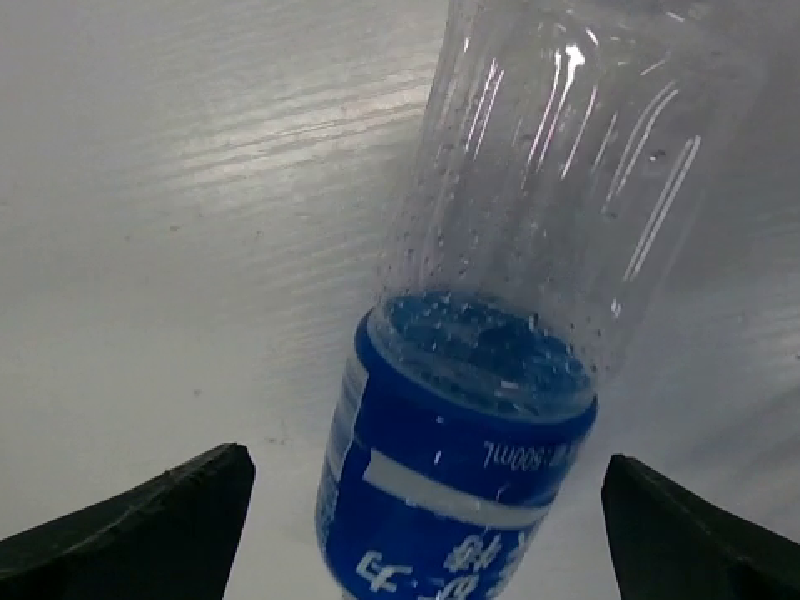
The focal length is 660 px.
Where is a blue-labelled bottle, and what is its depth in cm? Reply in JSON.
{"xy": [587, 102], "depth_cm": 16.5}
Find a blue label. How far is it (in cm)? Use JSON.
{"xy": [438, 492], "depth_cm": 14.7}
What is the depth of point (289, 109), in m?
0.175
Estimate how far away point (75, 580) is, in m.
0.083
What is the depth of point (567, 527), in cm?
22.4
